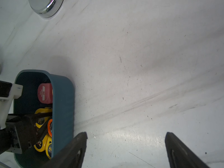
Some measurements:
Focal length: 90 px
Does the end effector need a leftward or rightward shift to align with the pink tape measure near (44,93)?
left

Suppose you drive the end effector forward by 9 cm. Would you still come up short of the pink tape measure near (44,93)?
yes

